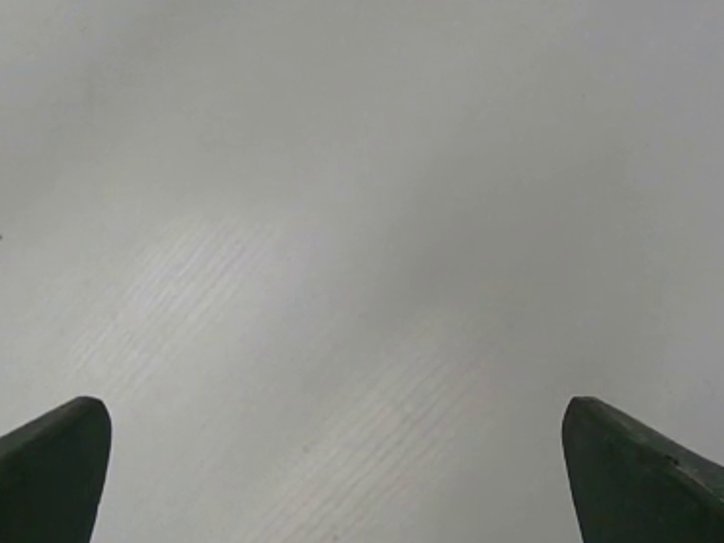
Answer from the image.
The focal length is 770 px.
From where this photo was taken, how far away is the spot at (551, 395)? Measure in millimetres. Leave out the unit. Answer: 304
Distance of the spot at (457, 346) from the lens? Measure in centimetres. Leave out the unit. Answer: 31.9
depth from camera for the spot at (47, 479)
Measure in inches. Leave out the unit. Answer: 4.6
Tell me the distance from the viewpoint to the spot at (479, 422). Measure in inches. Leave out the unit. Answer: 12.1
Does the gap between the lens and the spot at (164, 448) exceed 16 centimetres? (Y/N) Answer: Y
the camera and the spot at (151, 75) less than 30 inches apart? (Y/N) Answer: Y
